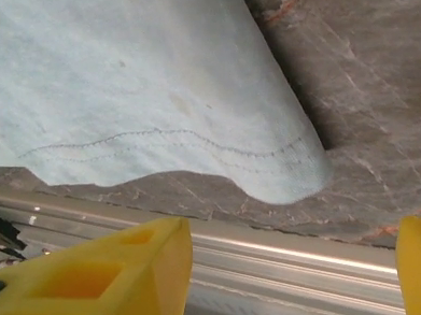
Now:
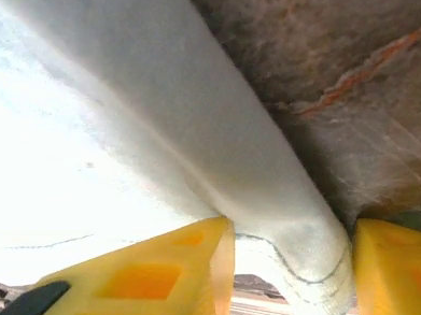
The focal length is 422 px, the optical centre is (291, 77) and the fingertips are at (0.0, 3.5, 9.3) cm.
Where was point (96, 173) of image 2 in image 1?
[127, 73]
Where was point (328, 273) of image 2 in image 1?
[284, 145]
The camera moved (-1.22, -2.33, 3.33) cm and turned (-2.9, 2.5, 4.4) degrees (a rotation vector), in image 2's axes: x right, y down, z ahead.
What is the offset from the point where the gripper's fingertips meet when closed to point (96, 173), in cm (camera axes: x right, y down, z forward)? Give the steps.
Match in image 1: (127, 73)
Lens distortion: small
Corrected for the turn = (127, 73) rotated by (2.9, -2.5, -4.4) degrees = (105, 65)
Shift in y = 65 - 173 = -108 px
Pixels from centre = 65 - 77 = -12 px
Depth = (focal length × move down - pixels from centre × move ahead) / shift = (422 × (-2.33) - (-12) × 3.33) / (-108) = (-983.26 - (-39.96)) / (-108) = -943.3 / (-108) = 8.7 cm
Right of the camera = (x - centre x) × depth / focal length = (96 - 291) × 8.7 / 422 = -4.0 cm
Down from the camera = (y - centre y) × depth / focal length = (173 - 77) × 8.7 / 422 = 2.0 cm
Offset = (right, down, depth) - fingertips = (-4.0, 2.0, 8.7) - (0.0, 3.5, 9.3) = (-4.0, -1.5, -0.6) cm
Is that point where the fingertips would close? maybe
